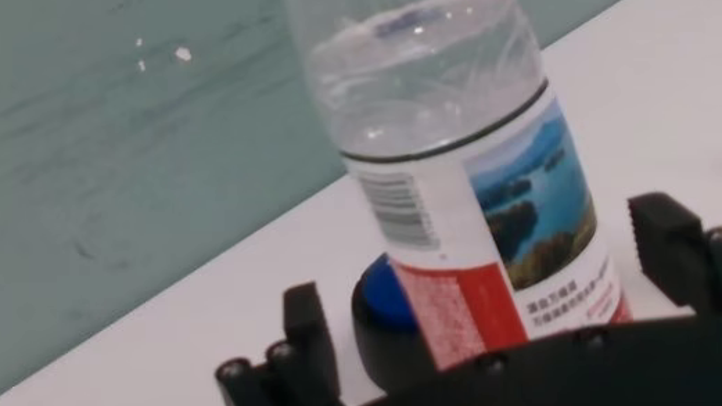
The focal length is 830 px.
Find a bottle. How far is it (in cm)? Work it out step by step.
Pixel: (434, 97)
Edge pixels: (311, 95), (525, 18)
Span in pixels = √((525 − 311)² + (95 − 18)²) = 227 px
Real span ≈ 6.2 cm
Distance = focal length × real span / span in pixels = 830 × 6.2 / 227 = 22.7 cm
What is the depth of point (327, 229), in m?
0.50
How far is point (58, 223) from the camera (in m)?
0.48
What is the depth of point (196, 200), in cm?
51.7
